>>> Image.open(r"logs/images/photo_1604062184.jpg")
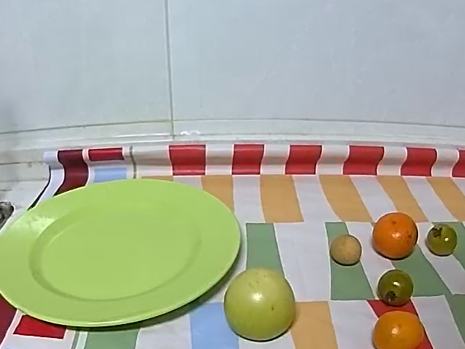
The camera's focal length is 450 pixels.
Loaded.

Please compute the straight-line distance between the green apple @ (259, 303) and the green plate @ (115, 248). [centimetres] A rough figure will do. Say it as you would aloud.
Sixteen centimetres
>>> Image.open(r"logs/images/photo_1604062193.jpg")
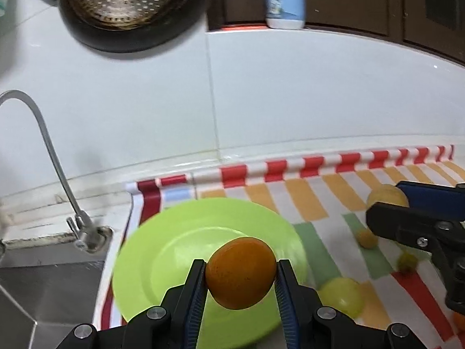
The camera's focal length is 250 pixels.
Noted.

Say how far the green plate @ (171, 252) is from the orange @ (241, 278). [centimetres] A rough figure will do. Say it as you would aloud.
Twenty-one centimetres
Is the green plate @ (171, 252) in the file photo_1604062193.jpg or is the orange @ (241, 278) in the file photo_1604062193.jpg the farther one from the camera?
The green plate
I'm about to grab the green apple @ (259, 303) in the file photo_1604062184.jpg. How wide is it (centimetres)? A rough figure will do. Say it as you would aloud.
Five centimetres
